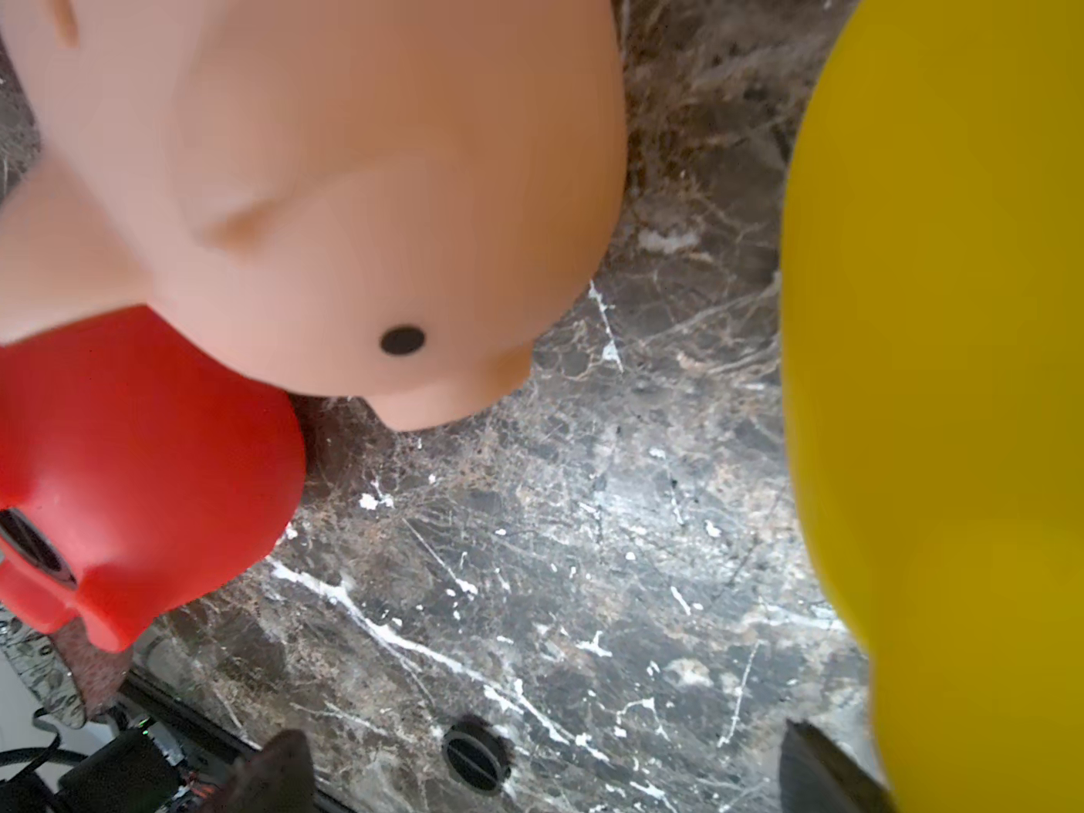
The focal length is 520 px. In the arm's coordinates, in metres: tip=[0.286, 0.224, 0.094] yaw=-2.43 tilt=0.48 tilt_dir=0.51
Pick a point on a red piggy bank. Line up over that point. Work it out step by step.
Red piggy bank: at (118, 454)
Going straight down, the gripper lands at: (670, 540)
Offset right in the picture: about -0.143 m
Offset up in the picture: about 0.027 m
Picture right, in the arm's axes = (cos(yaw), sin(yaw)) = (cos(-2.43), sin(-2.43)) = (-0.757, -0.653)
Picture up, in the arm's axes = (-sin(yaw), cos(yaw)) = (0.653, -0.757)
Move = offset right * picture right + offset up * picture up = -0.143 * (-0.757, -0.653) + 0.027 * (0.653, -0.757) = (0.126, 0.073) m
Goal = tip + move = (0.286, 0.224) + (0.126, 0.073) = (0.412, 0.297) m
Length of the move = sqrt(0.126^2 + 0.073^2) = 0.146 m
Lined up before the move (within 0.02 m)? 0.146 >= 0.02, so no
